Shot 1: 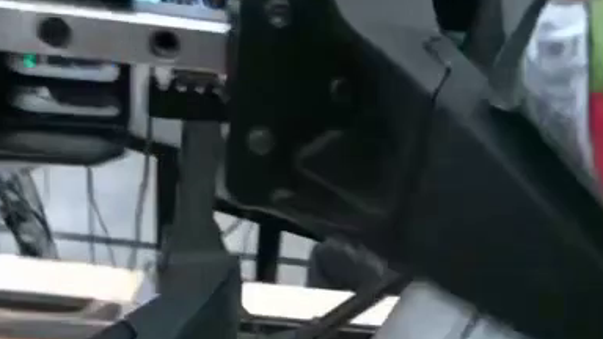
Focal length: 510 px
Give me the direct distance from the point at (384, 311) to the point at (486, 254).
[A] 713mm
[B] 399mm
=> A
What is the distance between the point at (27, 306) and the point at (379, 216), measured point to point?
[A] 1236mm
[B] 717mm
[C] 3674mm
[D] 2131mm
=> B
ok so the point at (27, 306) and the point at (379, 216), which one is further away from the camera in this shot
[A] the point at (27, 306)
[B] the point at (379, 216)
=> A
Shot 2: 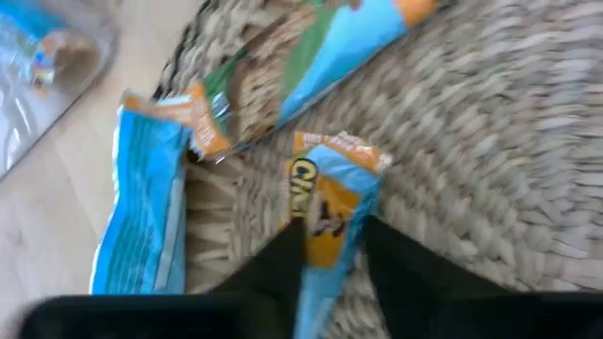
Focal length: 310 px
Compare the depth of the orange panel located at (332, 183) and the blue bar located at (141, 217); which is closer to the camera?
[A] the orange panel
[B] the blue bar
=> A
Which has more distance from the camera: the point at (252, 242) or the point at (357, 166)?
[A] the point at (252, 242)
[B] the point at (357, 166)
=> A
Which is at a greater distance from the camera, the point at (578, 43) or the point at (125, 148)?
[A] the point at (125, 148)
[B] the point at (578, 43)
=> A
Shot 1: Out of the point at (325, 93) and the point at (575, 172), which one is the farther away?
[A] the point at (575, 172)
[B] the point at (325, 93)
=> B
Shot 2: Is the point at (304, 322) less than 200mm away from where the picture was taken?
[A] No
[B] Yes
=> B
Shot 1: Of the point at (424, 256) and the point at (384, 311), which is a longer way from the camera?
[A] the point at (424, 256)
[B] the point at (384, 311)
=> B
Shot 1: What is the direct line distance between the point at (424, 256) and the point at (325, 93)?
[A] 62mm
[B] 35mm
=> B
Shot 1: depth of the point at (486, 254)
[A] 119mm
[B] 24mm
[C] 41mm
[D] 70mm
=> D
